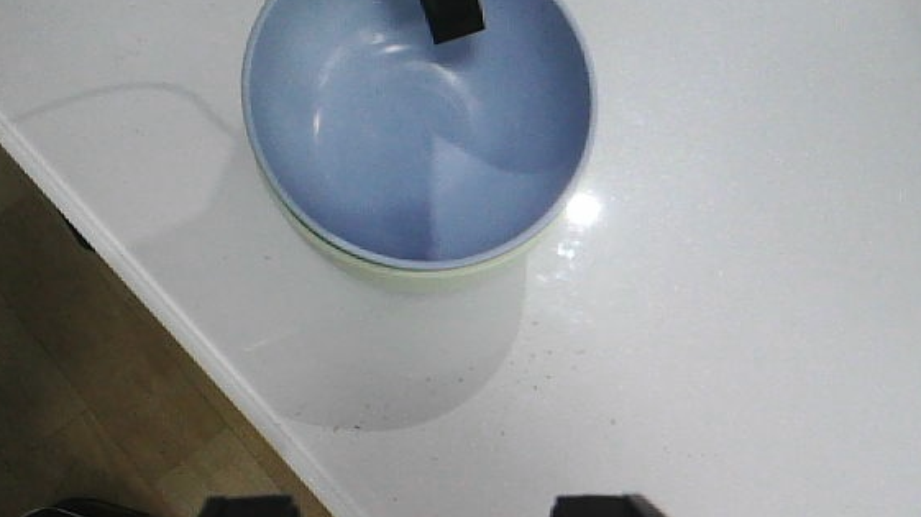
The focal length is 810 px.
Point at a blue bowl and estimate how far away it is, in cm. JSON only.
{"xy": [424, 155], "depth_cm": 36.0}
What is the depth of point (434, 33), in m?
0.315
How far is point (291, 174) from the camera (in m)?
0.324
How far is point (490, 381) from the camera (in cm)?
34.8
